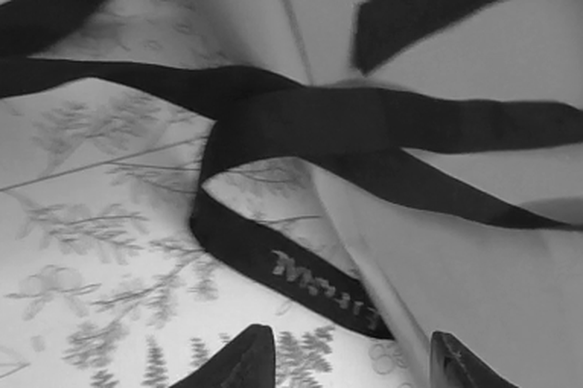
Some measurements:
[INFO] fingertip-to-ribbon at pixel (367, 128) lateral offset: Right 6 mm.
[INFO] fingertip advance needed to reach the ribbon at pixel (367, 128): 110 mm.
